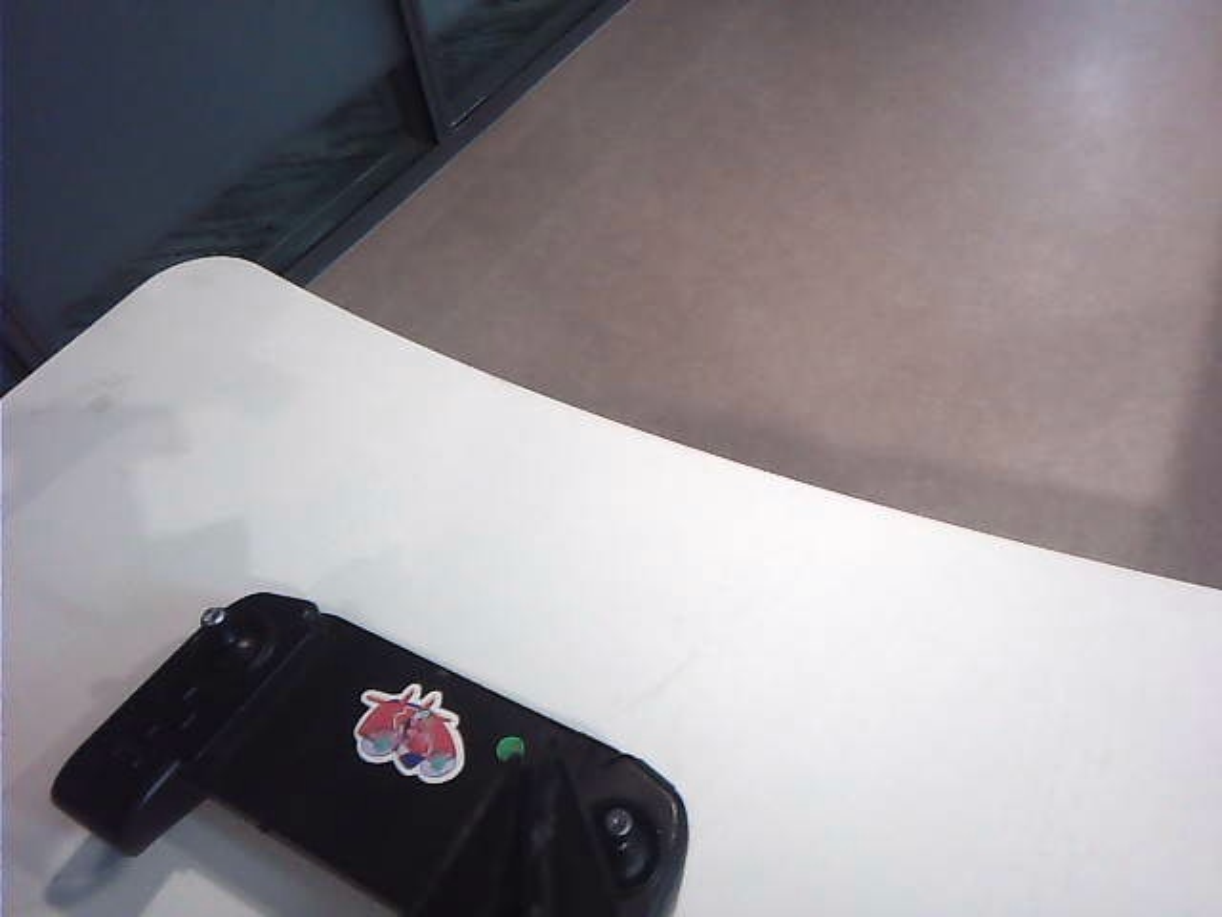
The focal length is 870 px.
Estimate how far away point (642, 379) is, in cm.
152.5
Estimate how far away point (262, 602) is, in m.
0.361
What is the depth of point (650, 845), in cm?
29.0
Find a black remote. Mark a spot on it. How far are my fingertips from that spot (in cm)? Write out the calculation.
Where the fingertips would meet: pixel (540, 794), depth ≈ 9.6 cm
Black remote: pixel (289, 738), depth ≈ 32.8 cm
Ahead = object depth − fingertip depth = 32.8 − 9.6 = 23.2 cm
Right of the fingertips ≈ -11.6 cm
Down from the fingertips ≈ 6.9 cm
Straight-line distance = √(ahead² + right² + down²) = √(23.2² + (-11.6)² + 6.9²) = 26.8 cm
